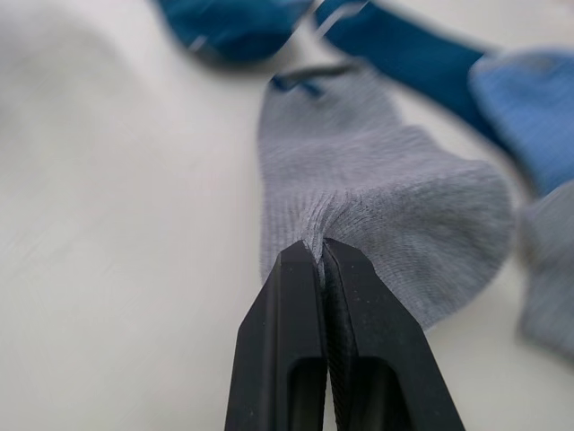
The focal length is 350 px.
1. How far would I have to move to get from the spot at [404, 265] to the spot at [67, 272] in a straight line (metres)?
Around 0.135 metres.
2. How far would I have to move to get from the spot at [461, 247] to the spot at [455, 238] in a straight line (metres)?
Around 0.005 metres.
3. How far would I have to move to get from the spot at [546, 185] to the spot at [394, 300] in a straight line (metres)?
Around 0.147 metres.
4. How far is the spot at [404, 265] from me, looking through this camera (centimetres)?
11.7 centimetres or so.
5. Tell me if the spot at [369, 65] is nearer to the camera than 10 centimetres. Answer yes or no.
No
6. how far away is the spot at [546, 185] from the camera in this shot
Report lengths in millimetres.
Around 167 millimetres.
